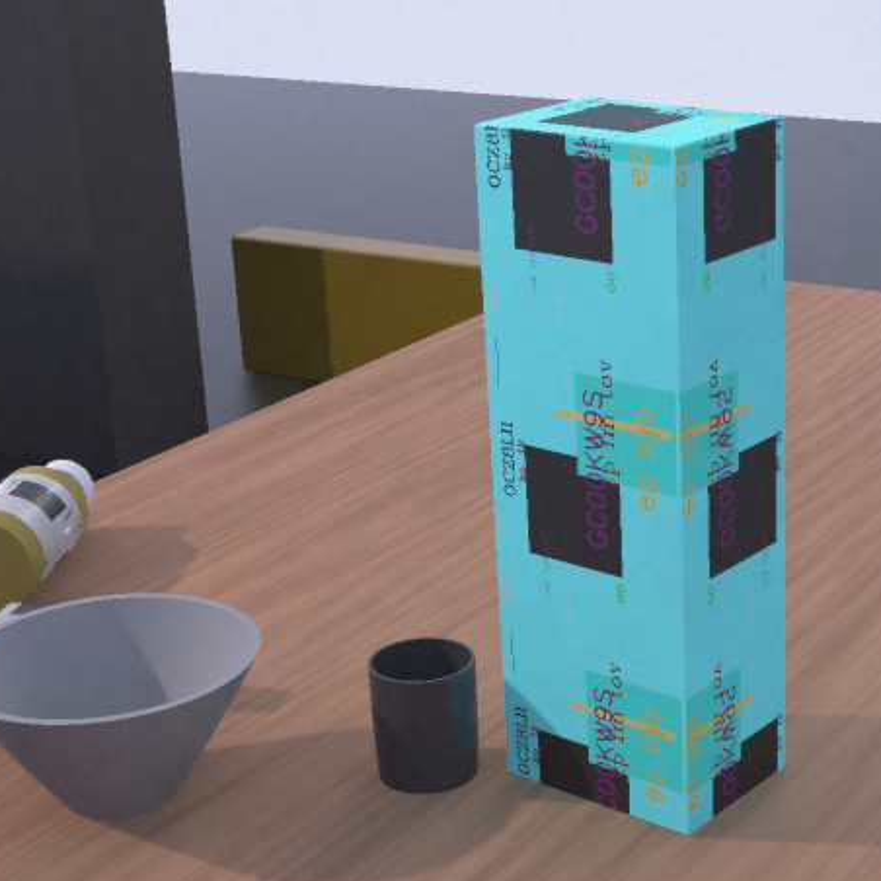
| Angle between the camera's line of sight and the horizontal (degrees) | 19 |
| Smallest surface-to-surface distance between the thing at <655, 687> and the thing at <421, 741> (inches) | 0.4 |
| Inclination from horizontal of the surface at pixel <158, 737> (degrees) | 59 |
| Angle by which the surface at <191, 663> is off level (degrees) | 58 |
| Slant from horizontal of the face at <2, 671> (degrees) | 59 |
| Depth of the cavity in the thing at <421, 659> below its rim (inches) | 1.6 |
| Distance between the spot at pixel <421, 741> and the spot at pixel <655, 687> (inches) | 4.0 |
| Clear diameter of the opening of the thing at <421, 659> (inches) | 1.5 |
